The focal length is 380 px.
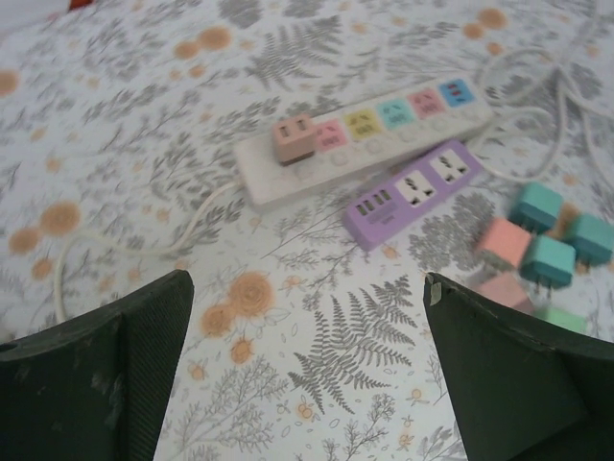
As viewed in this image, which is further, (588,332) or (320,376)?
(588,332)

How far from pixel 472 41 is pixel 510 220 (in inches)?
10.40

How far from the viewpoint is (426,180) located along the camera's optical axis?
40.3cm

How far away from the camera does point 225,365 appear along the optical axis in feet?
1.182

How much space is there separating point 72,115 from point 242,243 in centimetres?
26.1

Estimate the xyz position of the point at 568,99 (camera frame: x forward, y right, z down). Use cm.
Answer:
(48.5, 34.6, -17.2)

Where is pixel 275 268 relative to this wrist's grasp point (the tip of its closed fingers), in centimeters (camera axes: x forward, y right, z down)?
(24.4, -3.0, 2.0)

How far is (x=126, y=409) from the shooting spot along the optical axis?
96 mm

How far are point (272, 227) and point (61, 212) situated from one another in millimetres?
228

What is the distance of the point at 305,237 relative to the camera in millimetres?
407

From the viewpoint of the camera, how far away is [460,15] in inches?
20.73

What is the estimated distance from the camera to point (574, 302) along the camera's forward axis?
1.303 ft

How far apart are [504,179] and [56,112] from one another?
0.537 meters

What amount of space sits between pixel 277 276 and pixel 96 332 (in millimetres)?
308

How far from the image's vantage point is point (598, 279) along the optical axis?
1.334 feet

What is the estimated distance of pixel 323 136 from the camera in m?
0.415

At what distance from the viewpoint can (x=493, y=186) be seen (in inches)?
17.26

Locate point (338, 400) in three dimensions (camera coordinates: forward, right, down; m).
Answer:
(0.355, 0.033, 0.161)

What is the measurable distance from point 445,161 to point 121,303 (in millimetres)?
382

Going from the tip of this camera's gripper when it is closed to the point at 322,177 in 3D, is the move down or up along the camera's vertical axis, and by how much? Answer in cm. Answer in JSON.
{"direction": "up", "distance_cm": 7.6}

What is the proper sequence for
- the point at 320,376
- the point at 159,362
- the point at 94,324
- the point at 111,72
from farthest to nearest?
the point at 111,72 → the point at 320,376 → the point at 159,362 → the point at 94,324

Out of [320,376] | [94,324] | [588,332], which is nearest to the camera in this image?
[94,324]

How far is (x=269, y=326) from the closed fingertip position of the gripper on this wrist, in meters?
0.240

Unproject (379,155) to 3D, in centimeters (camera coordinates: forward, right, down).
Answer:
(41.0, 8.3, -8.3)

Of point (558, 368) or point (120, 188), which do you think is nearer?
point (558, 368)

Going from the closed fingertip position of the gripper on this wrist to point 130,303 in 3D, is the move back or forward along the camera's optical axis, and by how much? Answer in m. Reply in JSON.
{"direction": "back", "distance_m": 0.044}

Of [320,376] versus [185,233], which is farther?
[185,233]
